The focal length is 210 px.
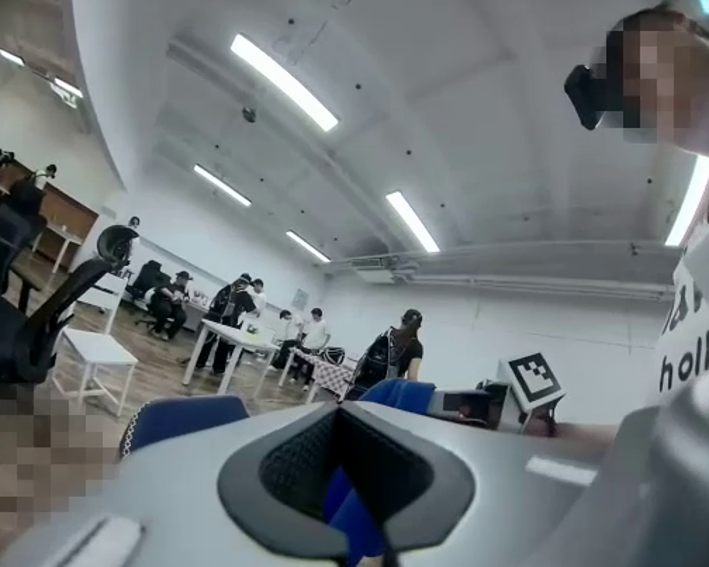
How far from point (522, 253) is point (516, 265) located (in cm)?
23.7

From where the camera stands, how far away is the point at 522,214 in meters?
2.859

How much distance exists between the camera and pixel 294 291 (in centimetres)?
587.5

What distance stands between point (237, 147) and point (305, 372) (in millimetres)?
4596

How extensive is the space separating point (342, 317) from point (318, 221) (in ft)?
8.049

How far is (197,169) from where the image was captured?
300.1cm

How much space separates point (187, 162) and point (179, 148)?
0.398m

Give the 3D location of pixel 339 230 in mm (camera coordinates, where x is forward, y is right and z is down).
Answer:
(4800, -331, -1233)

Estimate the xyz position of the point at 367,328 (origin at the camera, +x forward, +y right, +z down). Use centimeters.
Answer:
(472.9, 30.8, 101.8)

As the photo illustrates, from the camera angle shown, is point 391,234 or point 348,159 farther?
point 391,234

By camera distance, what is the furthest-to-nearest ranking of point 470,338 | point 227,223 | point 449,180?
1. point 227,223
2. point 470,338
3. point 449,180

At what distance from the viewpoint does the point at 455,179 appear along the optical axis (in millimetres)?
2853

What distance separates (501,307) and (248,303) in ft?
13.142

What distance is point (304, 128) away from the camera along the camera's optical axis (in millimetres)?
2692

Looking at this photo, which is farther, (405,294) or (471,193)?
(405,294)

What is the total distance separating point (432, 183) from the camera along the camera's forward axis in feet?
9.999

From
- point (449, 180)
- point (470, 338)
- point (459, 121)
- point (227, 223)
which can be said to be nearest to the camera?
point (459, 121)

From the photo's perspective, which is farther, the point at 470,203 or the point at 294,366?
the point at 294,366

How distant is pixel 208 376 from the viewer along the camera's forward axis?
7.672 ft

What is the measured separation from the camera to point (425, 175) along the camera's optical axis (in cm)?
295.8

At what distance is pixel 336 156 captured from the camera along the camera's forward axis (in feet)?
10.102

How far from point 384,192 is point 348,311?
3.054 m

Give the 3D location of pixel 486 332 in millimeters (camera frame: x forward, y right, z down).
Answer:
(3201, 2197, 791)
